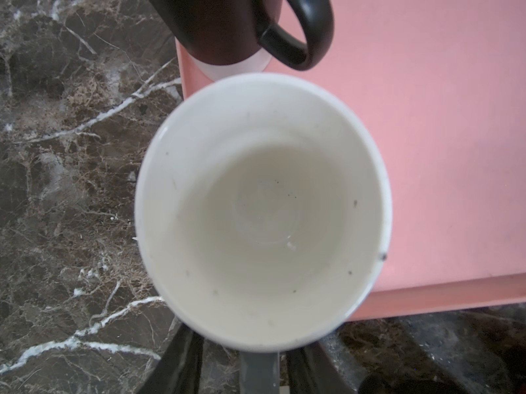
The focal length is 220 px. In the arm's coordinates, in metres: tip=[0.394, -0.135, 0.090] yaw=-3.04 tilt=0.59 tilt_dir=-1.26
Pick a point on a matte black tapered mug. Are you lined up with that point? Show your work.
Matte black tapered mug: at (227, 32)
Spot straight below the gripper: (244, 321)
Offset right in the picture ≈ -0.009 m
Offset up in the picture ≈ 0.133 m
Picture right, in the arm's axes = (cos(yaw), sin(yaw)) = (cos(-3.04), sin(-3.04)) = (-0.995, -0.101)
Picture up, in the arm's axes = (-sin(yaw), cos(yaw)) = (0.101, -0.995)
Move = offset right * picture right + offset up * picture up = -0.009 * (-0.995, -0.101) + 0.133 * (0.101, -0.995) = (0.022, -0.131) m
Goal = tip + move = (0.394, -0.135) + (0.022, -0.131) = (0.416, -0.266) m
Length of the move = sqrt(0.022^2 + (-0.131)^2) = 0.133 m
Lined up (within 0.02 m)? 0.133 >= 0.02, so no
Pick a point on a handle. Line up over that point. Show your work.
Handle: at (300, 55)
Spot straight below the gripper: (244, 321)
Offset right in the picture ≈ 0.029 m
Offset up in the picture ≈ 0.126 m
Picture right, in the arm's axes = (cos(yaw), sin(yaw)) = (cos(-3.04), sin(-3.04)) = (-0.995, -0.101)
Picture up, in the arm's axes = (-sin(yaw), cos(yaw)) = (0.101, -0.995)
Move = offset right * picture right + offset up * picture up = 0.029 * (-0.995, -0.101) + 0.126 * (0.101, -0.995) = (-0.016, -0.128) m
Goal = tip + move = (0.394, -0.135) + (-0.016, -0.128) = (0.378, -0.263) m
Length of the move = sqrt((-0.016)^2 + (-0.128)^2) = 0.129 m
Already lined up (within 0.02 m)? 0.129 >= 0.02, so no
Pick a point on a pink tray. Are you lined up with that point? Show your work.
Pink tray: at (447, 73)
Spot straight below the gripper: (244, 321)
Offset right in the picture ≈ 0.137 m
Offset up in the picture ≈ 0.138 m
Picture right, in the arm's axes = (cos(yaw), sin(yaw)) = (cos(-3.04), sin(-3.04)) = (-0.995, -0.101)
Picture up, in the arm's axes = (-sin(yaw), cos(yaw)) = (0.101, -0.995)
Move = offset right * picture right + offset up * picture up = 0.137 * (-0.995, -0.101) + 0.138 * (0.101, -0.995) = (-0.122, -0.151) m
Goal = tip + move = (0.394, -0.135) + (-0.122, -0.151) = (0.272, -0.286) m
Length of the move = sqrt((-0.122)^2 + (-0.151)^2) = 0.194 m
Lined up (within 0.02 m)? 0.194 >= 0.02, so no
